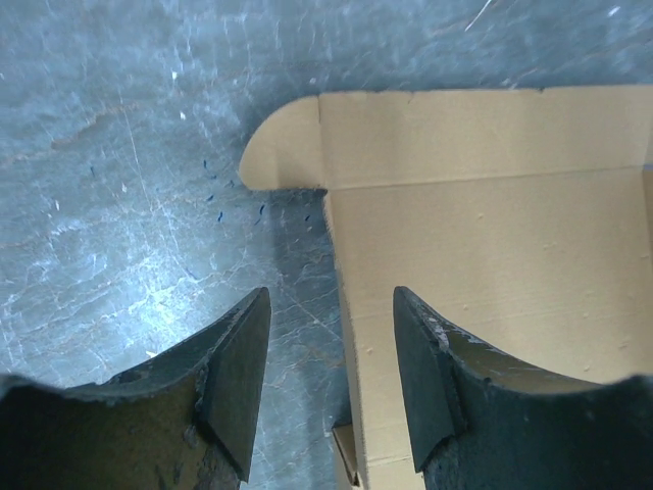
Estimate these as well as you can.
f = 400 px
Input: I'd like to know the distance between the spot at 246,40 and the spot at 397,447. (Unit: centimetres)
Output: I'd say 26.9 cm.
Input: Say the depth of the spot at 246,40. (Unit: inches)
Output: The depth is 9.8 in.
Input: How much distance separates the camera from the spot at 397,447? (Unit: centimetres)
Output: I'd say 24.1 cm.
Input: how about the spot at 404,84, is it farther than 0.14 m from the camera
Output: Yes.
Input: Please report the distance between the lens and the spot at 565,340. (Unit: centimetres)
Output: I'd say 27.6 cm.
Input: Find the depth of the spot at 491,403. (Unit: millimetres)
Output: It's 57 mm away.
